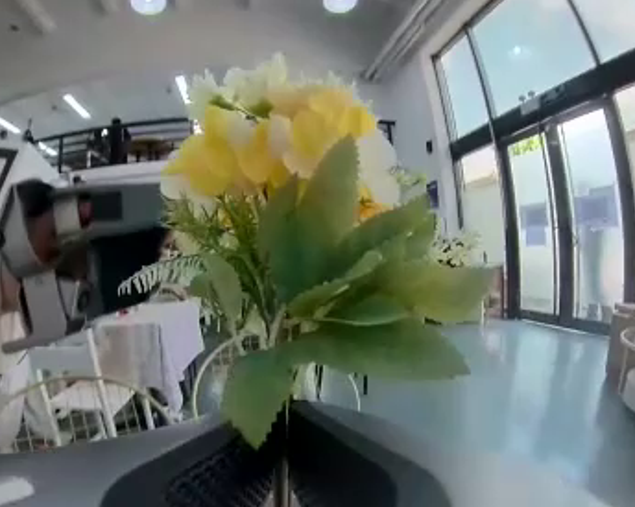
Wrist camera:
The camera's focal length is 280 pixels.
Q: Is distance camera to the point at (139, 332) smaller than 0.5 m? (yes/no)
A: No
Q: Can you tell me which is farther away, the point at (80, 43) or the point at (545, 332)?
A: point at (80, 43)
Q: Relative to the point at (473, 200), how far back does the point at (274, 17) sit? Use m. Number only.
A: 0.58
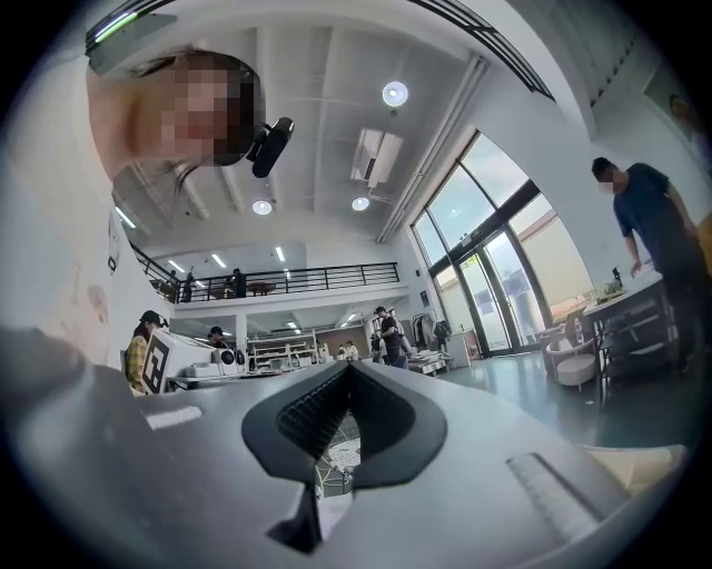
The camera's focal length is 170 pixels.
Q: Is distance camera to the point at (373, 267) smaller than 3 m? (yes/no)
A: No
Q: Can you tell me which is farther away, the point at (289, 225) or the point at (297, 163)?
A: point at (289, 225)
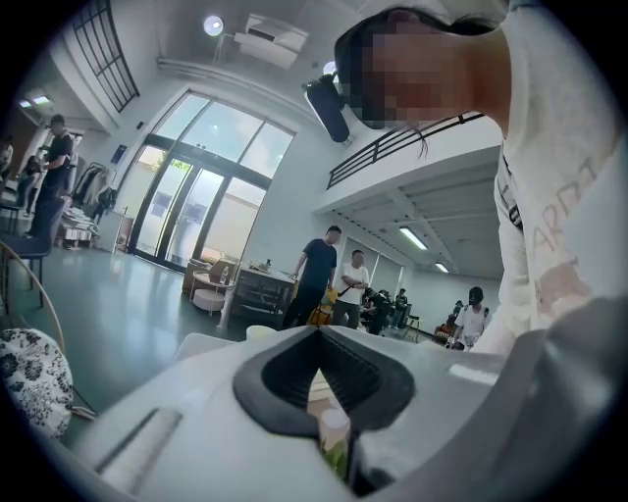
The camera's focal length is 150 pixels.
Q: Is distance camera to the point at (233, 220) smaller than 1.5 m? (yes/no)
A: No
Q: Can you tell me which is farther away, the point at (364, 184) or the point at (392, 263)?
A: point at (392, 263)
